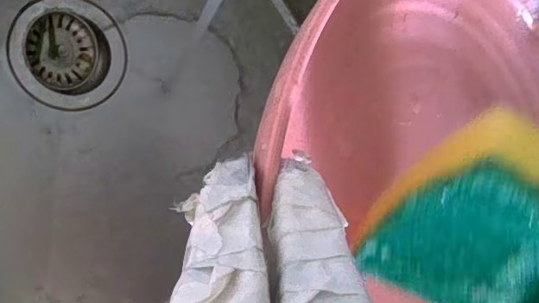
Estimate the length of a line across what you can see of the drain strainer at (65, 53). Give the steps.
Actual span ≈ 11.7 cm
Endpoints: (8, 53), (125, 53)
Span in pixels = 125 - 8 = 117 px
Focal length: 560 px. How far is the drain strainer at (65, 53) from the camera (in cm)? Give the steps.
Depth = focal length * actual span / span in pixels = 560 * 11.7 / 117 = 56.0 cm
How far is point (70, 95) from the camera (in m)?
0.566
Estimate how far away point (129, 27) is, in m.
0.593
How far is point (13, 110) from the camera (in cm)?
54.7
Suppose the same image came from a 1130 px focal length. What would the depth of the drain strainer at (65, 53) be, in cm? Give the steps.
Depth = focal length * actual span / span in pixels = 1130 * 11.7 / 117 = 113.0 cm
